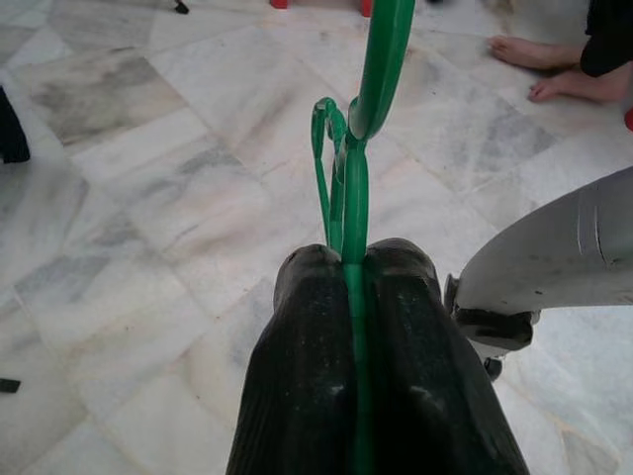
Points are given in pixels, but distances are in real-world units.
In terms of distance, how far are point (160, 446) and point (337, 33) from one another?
1.108 metres

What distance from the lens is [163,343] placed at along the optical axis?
2.582ft

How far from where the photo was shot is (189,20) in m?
1.181

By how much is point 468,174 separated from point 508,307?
2.218 ft

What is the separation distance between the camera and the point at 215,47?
1.129m

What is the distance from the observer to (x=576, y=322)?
31.55 inches

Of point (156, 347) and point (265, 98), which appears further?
point (265, 98)

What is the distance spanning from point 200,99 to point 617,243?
1.008 metres

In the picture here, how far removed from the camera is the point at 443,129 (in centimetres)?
101.1

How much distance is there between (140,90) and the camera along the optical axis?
1.059 m

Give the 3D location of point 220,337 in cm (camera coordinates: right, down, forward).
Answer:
(-20.0, 20.2, 78.9)

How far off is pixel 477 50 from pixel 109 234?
1.072m

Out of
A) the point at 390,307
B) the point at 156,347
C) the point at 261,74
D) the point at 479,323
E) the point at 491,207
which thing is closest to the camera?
the point at 390,307

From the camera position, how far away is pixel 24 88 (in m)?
1.067

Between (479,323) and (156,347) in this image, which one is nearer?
(479,323)

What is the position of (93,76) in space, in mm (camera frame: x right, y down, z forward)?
(-619, -429, 1084)

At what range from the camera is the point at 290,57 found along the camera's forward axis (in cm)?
111.2

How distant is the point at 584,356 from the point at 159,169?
3.250 ft

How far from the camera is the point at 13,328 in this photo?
0.811m

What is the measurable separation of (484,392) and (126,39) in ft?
4.485

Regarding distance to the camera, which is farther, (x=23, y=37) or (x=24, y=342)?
(x=23, y=37)

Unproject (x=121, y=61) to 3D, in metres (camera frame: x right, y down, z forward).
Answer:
(-0.556, -0.480, 1.108)

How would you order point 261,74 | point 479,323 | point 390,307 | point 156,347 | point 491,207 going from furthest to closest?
point 261,74 → point 491,207 → point 156,347 → point 479,323 → point 390,307
